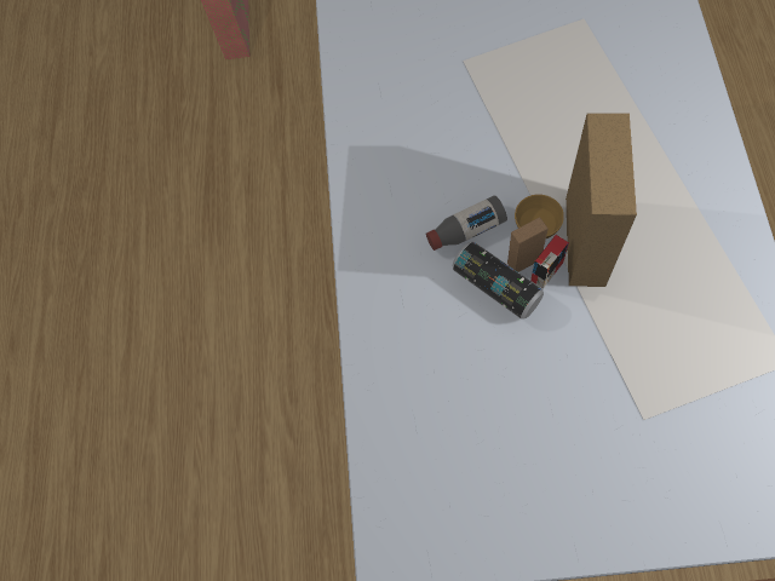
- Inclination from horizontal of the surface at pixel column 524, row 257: 90°
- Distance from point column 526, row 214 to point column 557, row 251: 121 millimetres
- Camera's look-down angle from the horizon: 67°
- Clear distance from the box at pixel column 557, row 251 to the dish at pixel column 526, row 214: 18 millimetres
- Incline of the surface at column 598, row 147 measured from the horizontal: 0°
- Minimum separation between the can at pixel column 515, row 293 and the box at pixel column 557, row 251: 13 millimetres
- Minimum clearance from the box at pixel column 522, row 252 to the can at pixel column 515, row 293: 6 millimetres
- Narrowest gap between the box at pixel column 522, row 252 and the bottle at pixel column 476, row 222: 55 millimetres
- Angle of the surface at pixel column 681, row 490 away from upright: 90°
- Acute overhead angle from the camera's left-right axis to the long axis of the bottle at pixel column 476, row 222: 26°
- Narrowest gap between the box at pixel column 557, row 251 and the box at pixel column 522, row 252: 7 millimetres
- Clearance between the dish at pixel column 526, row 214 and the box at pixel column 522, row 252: 6 millimetres
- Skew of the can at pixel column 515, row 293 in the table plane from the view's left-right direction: 40°
